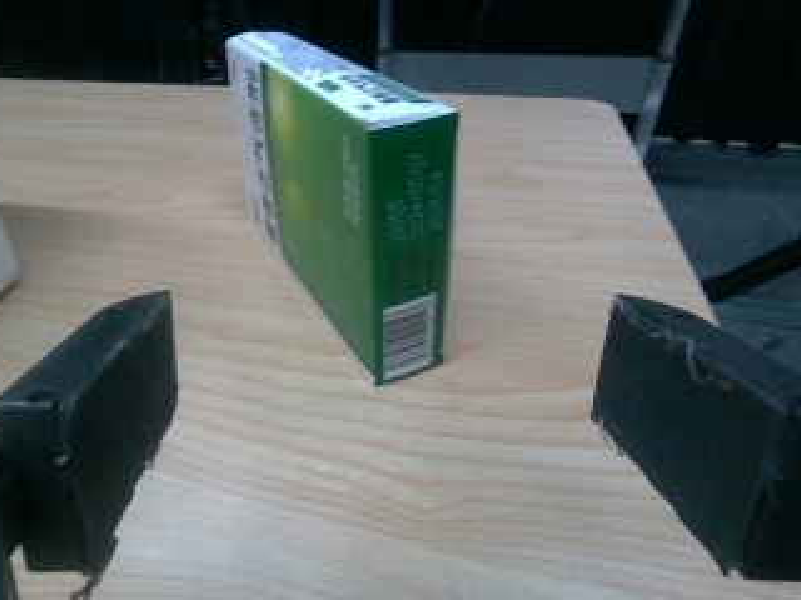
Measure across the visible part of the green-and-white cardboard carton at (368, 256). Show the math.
Physical span ~ 10.9 cm
Edge pixels: (338, 57), (388, 380)
Span in the image = sqrt((388 - 338)**2 + (380 - 57)**2) = 327 px
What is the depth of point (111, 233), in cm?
28.1
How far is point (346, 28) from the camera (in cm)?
151.5
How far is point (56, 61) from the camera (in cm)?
167.3
